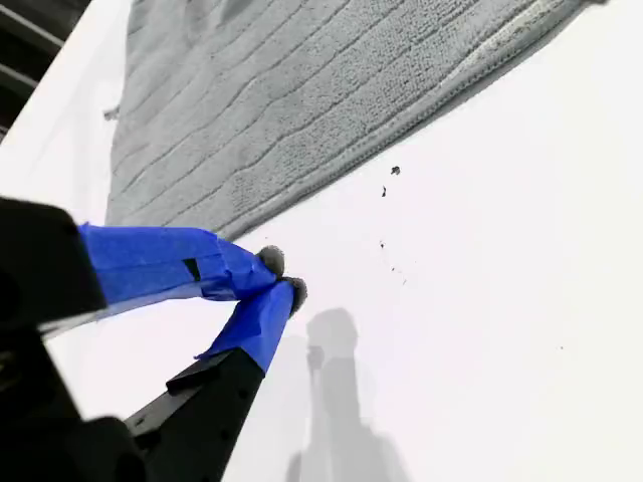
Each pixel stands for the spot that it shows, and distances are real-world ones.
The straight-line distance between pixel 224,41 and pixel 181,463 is 0.254m.
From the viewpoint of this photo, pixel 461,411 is 0.122m away.
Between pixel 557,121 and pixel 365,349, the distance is 0.088m.
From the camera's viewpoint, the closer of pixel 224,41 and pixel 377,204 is pixel 377,204.
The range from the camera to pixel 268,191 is 0.204m.
